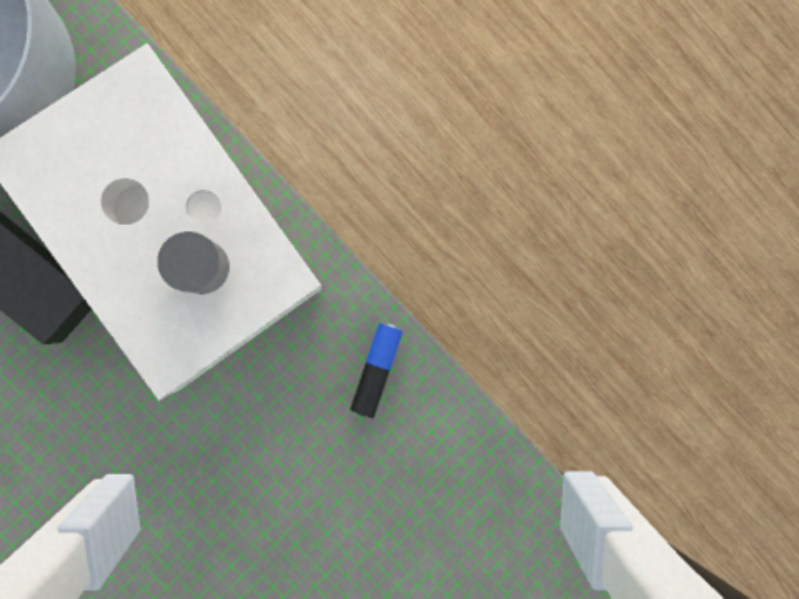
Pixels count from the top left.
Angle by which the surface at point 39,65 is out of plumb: 1°
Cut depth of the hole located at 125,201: 0.020 m
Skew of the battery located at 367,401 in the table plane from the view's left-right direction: 71°
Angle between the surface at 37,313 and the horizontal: 0°
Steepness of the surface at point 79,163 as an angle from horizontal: 0°
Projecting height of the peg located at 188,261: 0.032 m
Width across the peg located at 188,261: 0.034 m
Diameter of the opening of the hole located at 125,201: 0.029 m
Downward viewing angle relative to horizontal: 82°
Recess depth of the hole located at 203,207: 0.005 m
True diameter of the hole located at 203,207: 0.022 m
